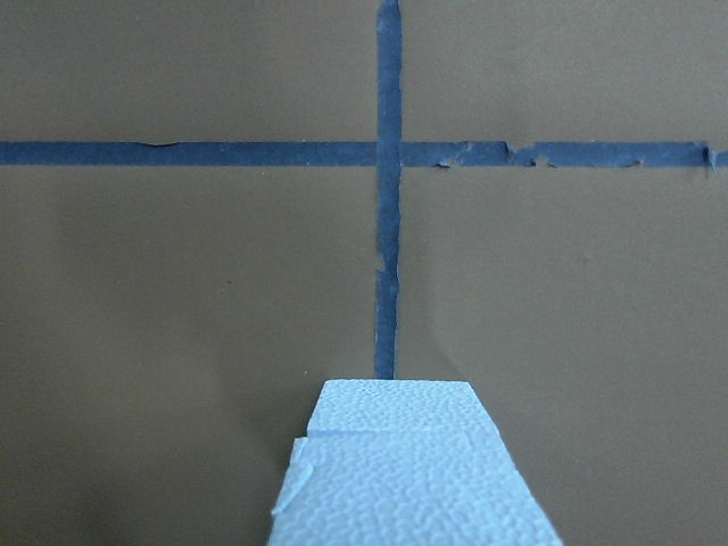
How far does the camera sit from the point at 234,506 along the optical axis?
0.754 feet

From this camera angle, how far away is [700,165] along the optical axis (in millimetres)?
211

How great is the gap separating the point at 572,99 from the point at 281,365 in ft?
0.53

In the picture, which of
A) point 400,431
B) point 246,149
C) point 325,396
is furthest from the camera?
point 246,149

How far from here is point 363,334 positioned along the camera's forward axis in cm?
22.2

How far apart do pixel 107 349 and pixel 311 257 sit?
0.317 ft

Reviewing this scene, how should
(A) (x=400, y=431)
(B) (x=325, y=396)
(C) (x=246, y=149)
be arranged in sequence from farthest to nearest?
(C) (x=246, y=149) > (B) (x=325, y=396) > (A) (x=400, y=431)

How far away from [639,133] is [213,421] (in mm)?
212

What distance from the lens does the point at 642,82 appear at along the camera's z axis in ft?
0.69

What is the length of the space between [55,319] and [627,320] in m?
0.24

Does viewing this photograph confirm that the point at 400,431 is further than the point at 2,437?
No

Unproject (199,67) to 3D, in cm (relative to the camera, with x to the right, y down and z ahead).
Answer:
(-6.8, -8.5, 21.7)

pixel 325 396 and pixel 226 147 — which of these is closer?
pixel 325 396

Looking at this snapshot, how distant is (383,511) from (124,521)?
16.5 centimetres

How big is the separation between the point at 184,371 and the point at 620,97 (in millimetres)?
212

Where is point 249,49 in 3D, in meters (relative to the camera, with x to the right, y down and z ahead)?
(-0.047, -0.092, 0.215)

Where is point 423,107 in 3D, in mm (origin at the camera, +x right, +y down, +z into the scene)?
(24, -68, 214)

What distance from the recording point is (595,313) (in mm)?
217

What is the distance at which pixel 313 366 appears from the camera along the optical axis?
0.22 metres

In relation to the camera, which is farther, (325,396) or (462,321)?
(462,321)

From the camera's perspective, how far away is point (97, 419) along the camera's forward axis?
9.04 inches

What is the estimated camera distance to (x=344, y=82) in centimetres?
21.5

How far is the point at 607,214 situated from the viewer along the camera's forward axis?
214 millimetres
